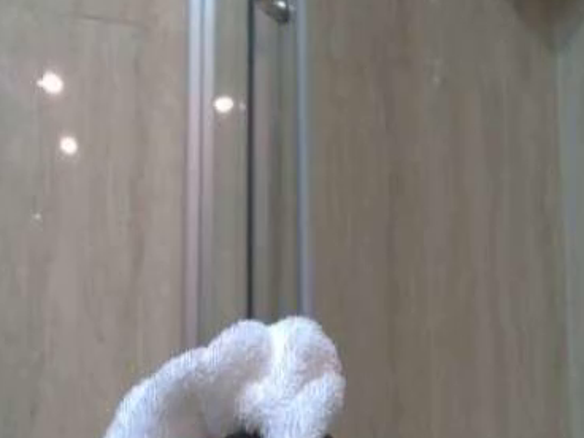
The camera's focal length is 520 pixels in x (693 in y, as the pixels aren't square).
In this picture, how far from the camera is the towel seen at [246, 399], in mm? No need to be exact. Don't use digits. one hundred ninety-two millimetres
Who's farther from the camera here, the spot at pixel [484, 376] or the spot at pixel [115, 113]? the spot at pixel [484, 376]
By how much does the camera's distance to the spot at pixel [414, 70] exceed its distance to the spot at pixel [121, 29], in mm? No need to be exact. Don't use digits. two hundred eighteen millimetres
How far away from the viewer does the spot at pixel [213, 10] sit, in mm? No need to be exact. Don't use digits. nine hundred eighty-seven millimetres
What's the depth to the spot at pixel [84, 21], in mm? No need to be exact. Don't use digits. nine hundred thirty-four millimetres
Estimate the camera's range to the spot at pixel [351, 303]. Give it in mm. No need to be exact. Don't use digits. one thousand thirty millimetres
